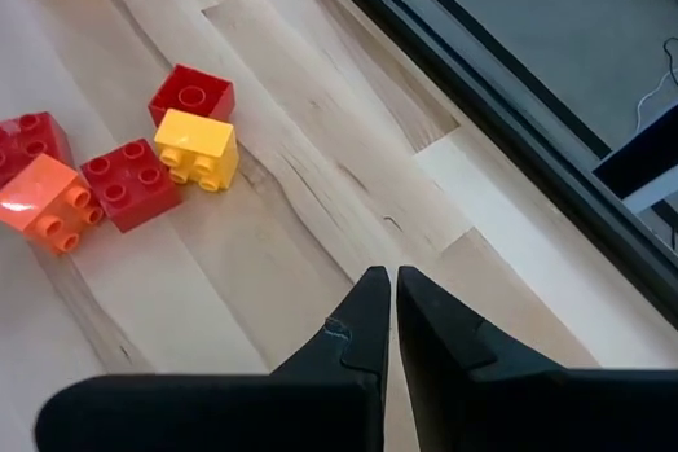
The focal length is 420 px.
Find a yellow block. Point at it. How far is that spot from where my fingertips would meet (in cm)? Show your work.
Where the fingertips would meet: at (401, 288), depth ≈ 10.9 cm
Yellow block: at (197, 146), depth ≈ 19.3 cm
Forward = object depth − fingertip depth = 19.3 − 10.9 = 8.4 cm
Right of the fingertips ≈ -8.6 cm
Down from the fingertips ≈ -5.1 cm
Straight-line distance = √(forward² + right² + down²) = √(8.4² + (-8.6)² + (-5.1)²) = 13.1 cm
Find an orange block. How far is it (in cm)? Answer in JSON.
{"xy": [44, 203], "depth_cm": 17.0}
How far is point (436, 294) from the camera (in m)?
0.087
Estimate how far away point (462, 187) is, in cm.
24.6
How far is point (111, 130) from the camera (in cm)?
22.5
